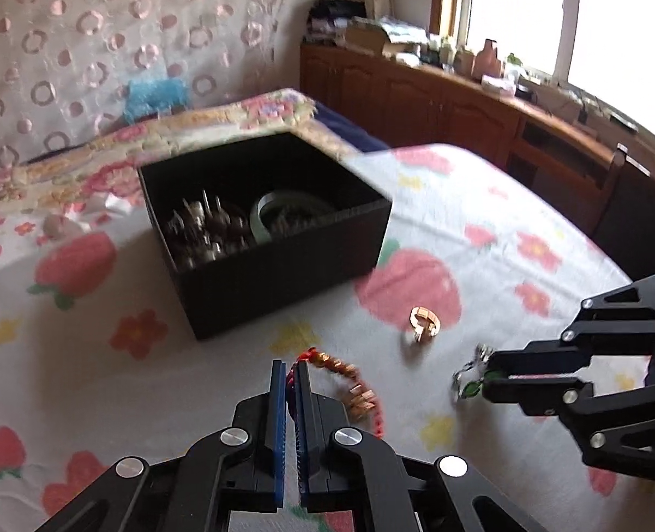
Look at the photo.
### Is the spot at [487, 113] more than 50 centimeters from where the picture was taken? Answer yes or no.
yes

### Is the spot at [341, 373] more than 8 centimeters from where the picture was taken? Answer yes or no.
yes

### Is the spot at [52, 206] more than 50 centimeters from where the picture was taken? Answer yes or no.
yes

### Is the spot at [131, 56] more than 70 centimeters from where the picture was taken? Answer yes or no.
yes

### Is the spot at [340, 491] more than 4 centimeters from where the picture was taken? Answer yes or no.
yes

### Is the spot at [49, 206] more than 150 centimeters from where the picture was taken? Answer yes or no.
no

